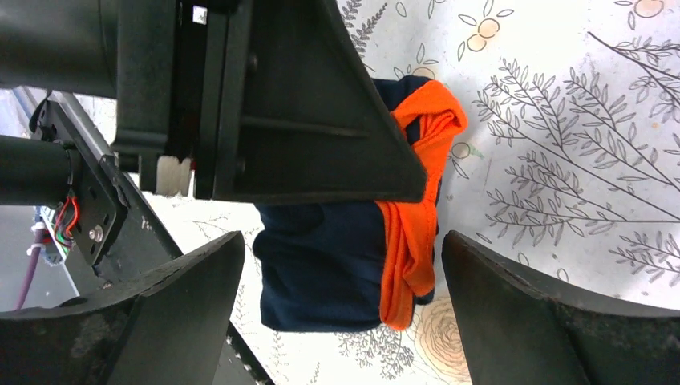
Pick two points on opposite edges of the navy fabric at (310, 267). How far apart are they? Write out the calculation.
Physical span ≈ 4.8 cm
Edge pixels: (262, 269), (382, 266)
Apparent span = √((382 - 262)² + (269 - 266)²) = 120 px
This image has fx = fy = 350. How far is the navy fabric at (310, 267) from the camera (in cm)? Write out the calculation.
Distance from the camera = focal length · physical span / apparent span = 350 · 4.8 / 120 = 14.0 cm
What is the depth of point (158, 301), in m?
0.083
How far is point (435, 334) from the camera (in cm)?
16.8
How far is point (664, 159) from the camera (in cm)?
12.9
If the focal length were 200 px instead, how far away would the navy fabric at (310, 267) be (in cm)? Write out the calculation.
Distance from the camera = focal length · physical span / apparent span = 200 · 4.8 / 120 = 8.0 cm
